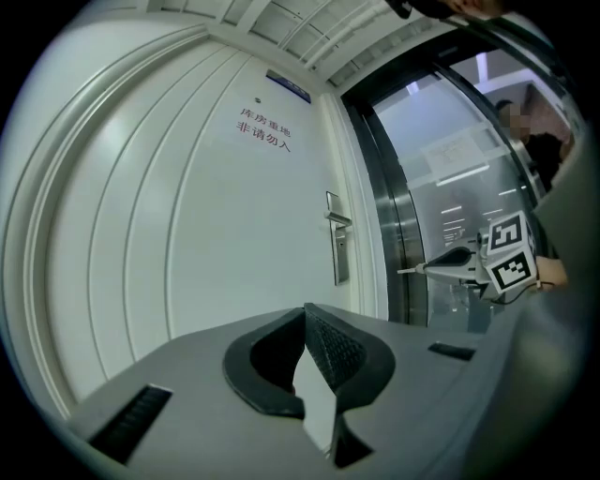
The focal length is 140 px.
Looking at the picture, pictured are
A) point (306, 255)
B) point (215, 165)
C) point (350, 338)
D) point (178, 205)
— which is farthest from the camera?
point (306, 255)

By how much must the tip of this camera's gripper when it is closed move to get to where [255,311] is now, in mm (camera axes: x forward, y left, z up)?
(159, 106, -101)

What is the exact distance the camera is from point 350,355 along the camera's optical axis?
6.0 cm

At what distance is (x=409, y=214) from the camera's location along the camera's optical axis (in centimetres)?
70.3

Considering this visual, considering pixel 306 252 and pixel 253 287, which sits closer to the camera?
pixel 253 287

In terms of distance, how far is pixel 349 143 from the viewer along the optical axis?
0.657 metres

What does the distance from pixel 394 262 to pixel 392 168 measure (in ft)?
2.039

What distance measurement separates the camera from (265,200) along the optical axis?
342 millimetres

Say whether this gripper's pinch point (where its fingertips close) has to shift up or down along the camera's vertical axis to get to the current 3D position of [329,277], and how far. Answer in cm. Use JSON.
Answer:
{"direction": "down", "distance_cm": 6.8}

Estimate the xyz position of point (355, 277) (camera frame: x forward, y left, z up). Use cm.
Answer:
(47.7, -19.2, -13.9)

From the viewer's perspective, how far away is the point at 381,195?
748 millimetres

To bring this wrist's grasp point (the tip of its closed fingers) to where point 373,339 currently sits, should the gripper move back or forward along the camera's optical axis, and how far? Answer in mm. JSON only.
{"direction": "back", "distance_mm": 52}

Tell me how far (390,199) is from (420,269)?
2.230 feet

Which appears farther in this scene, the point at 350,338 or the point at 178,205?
the point at 178,205

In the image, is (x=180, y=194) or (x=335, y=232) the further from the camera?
(x=335, y=232)

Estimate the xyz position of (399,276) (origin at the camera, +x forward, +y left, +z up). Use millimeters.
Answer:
(609, -486, -189)

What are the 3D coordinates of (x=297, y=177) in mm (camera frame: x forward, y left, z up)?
(431, 14, 194)

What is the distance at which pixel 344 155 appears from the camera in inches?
24.13

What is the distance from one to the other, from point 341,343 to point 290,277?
281mm

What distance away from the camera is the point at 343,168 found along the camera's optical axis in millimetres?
586

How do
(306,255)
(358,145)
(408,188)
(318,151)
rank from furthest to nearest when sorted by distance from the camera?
(358,145) > (408,188) > (318,151) > (306,255)

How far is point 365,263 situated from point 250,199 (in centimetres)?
44.5

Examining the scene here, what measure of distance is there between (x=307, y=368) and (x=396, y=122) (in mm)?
1470

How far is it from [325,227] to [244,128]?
399 millimetres

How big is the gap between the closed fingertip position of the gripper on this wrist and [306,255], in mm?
277

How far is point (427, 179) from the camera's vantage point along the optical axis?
628 mm

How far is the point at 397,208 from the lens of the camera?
75.7 cm
